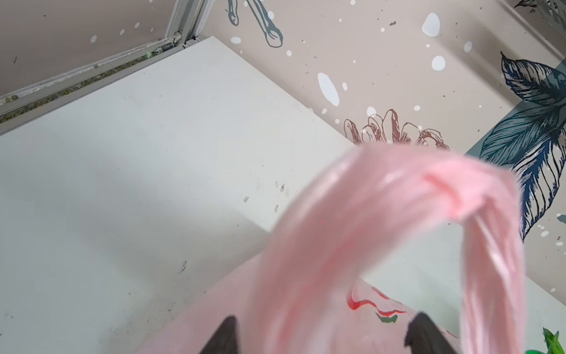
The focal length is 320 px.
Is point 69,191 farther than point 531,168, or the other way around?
point 531,168

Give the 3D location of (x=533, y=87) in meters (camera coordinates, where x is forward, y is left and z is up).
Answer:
(0.483, -0.423, 0.141)

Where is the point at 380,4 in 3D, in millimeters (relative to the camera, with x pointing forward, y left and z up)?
(491, -161, 265)

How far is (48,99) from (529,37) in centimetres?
67.5

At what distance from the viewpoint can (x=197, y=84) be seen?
0.483m

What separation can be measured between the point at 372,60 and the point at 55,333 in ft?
1.694

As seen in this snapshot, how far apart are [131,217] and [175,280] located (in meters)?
0.069

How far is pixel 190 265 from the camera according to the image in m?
0.320

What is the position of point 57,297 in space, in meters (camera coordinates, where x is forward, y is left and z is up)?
(0.261, 0.157, -0.078)

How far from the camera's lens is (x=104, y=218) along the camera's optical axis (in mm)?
309

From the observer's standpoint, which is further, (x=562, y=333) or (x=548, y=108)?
(x=562, y=333)

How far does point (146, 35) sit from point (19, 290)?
1.372 ft

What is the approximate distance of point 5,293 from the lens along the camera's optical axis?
24.8 cm

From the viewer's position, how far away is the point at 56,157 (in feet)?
1.050

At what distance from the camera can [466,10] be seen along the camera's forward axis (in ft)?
1.502

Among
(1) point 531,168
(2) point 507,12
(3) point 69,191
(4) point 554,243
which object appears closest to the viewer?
(3) point 69,191

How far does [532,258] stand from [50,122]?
0.844 m

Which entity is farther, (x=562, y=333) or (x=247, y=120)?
(x=562, y=333)

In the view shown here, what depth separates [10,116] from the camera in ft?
1.250

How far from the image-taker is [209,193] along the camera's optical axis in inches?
14.89

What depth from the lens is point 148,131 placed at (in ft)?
1.274

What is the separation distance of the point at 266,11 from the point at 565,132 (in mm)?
564

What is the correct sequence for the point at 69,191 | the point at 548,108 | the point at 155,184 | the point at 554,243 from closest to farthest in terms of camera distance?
the point at 69,191, the point at 155,184, the point at 548,108, the point at 554,243
